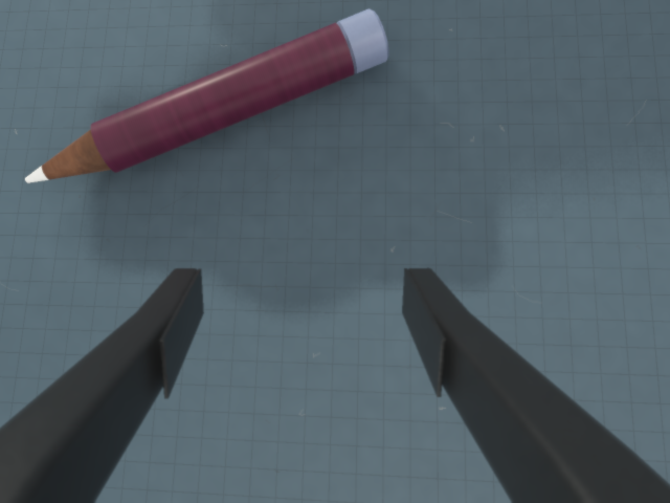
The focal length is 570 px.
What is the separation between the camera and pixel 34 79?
20.9cm

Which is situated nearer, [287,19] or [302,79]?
[302,79]

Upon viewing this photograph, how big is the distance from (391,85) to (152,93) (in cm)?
8.7

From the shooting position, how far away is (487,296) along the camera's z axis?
0.18 meters

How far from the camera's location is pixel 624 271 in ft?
0.59

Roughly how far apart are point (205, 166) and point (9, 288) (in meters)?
0.08

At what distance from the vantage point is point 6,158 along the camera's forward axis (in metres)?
0.20

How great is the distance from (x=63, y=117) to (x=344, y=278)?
0.395ft

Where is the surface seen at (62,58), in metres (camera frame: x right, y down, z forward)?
(-0.103, -0.073, 0.211)

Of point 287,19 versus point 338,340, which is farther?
point 287,19

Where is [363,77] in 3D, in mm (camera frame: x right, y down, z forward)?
(10, -62, 201)

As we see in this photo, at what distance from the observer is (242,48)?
20.7 centimetres

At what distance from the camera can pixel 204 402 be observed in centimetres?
18.0

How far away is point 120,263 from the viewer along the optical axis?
19.2cm

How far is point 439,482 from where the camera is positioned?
17.1 cm
